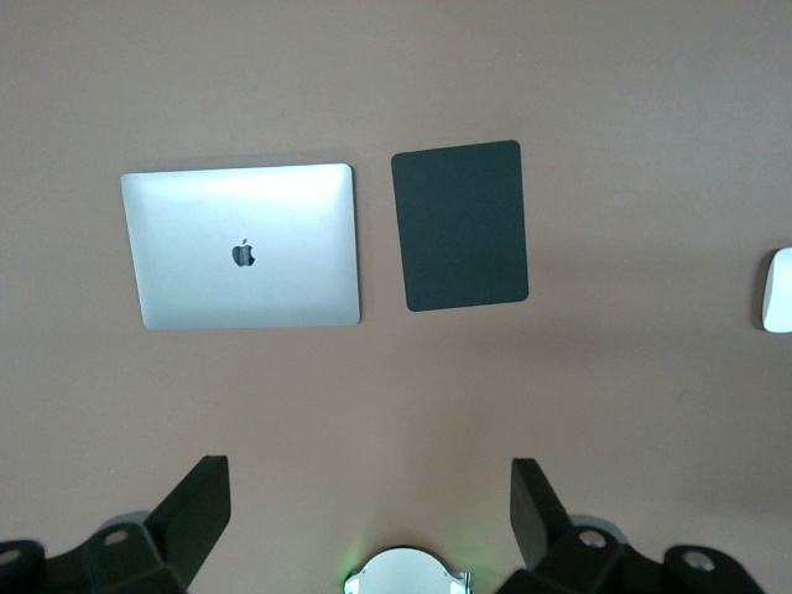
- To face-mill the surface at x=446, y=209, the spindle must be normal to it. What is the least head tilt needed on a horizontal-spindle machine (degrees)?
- 90 deg.
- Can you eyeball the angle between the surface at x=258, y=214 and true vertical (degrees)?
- 89 deg.
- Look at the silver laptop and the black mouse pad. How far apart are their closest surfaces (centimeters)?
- 5.2 cm.
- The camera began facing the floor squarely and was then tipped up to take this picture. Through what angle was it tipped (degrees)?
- 12 deg.
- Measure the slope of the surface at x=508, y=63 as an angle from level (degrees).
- 0 deg.
